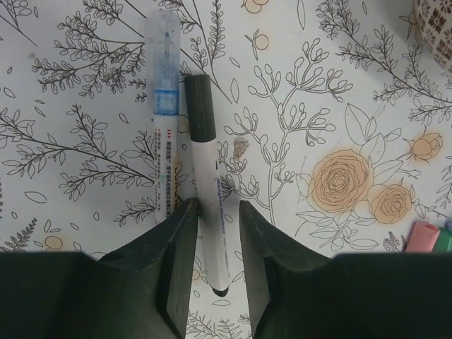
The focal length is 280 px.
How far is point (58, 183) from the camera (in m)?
0.138
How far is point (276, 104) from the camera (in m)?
0.141
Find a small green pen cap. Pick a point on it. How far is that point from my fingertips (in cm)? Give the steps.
Where the fingertips would meet: at (217, 205), depth ≈ 14.9 cm
Small green pen cap: at (198, 91), depth ≈ 12.5 cm
Ahead = object depth - fingertip depth = 12.5 - 14.9 = -2.4 cm
Right of the fingertips ≈ -0.8 cm
Down from the fingertips ≈ -5.4 cm
Total distance = √(ahead² + right² + down²) = √((-2.4)² + (-0.8)² + (-5.4)²) = 6.0 cm
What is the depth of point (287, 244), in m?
0.086
